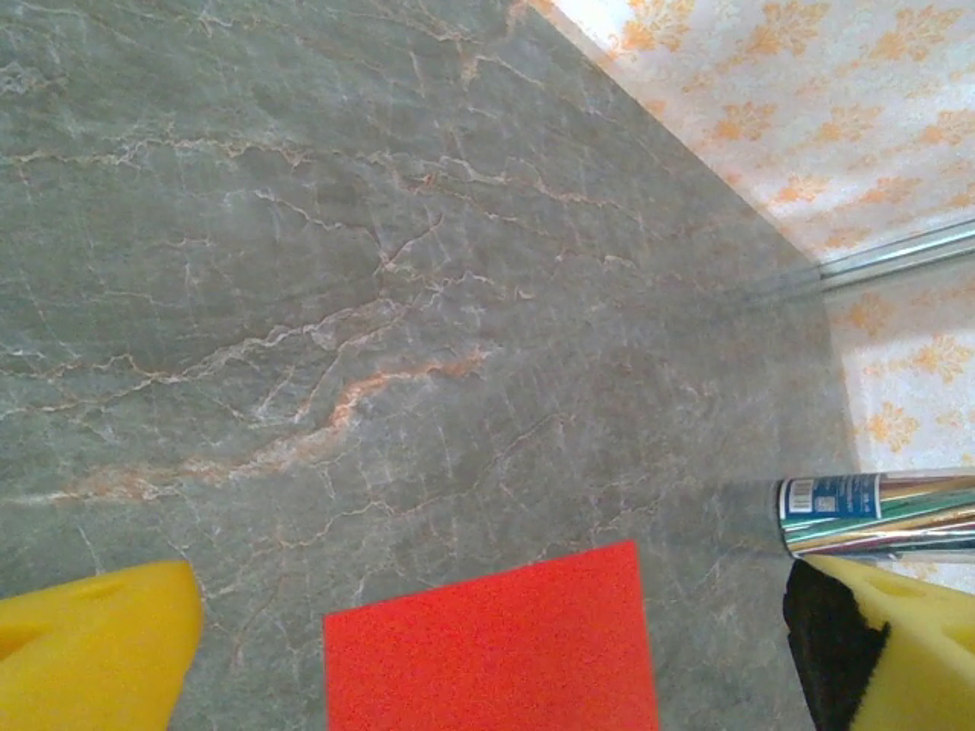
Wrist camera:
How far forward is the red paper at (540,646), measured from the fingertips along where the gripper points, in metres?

About 0.117 metres

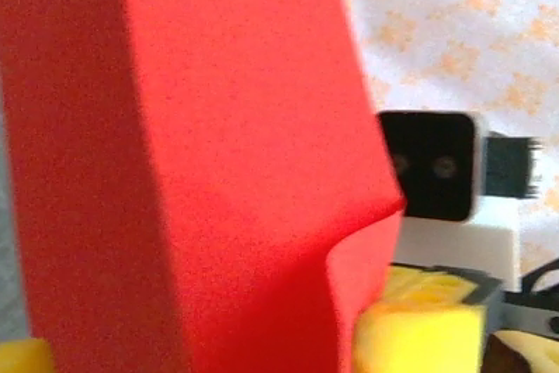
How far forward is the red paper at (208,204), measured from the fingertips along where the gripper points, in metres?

About 0.019 metres

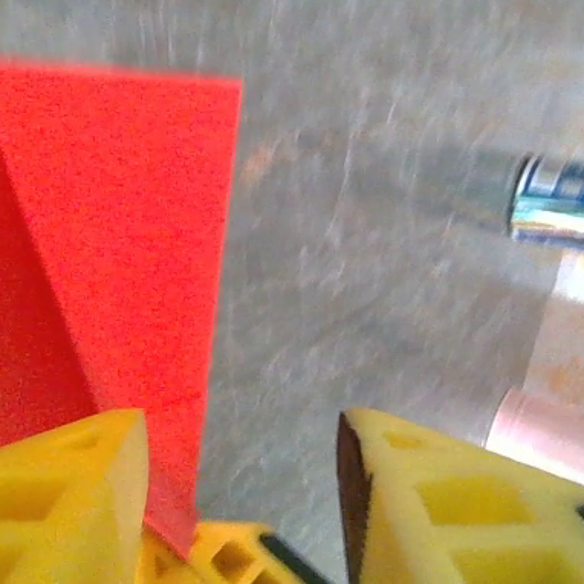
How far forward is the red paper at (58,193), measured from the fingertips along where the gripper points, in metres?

About 0.064 metres

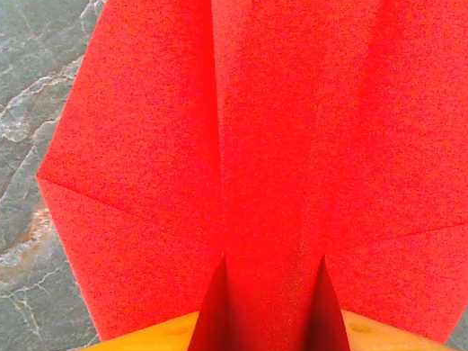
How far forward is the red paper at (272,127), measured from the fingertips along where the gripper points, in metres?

About 0.015 metres

